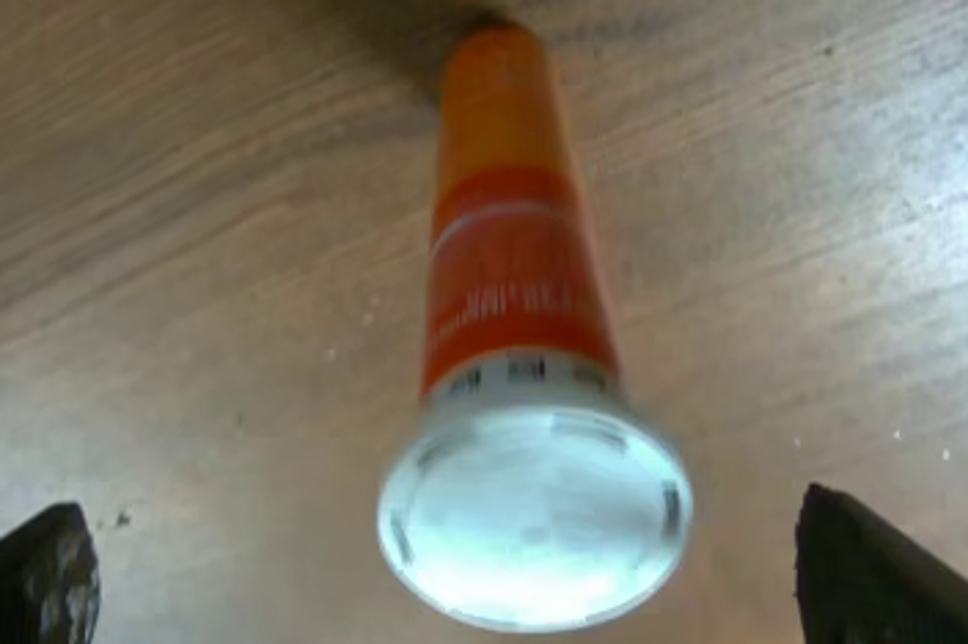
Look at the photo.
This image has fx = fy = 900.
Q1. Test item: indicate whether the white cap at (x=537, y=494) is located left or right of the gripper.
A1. Right

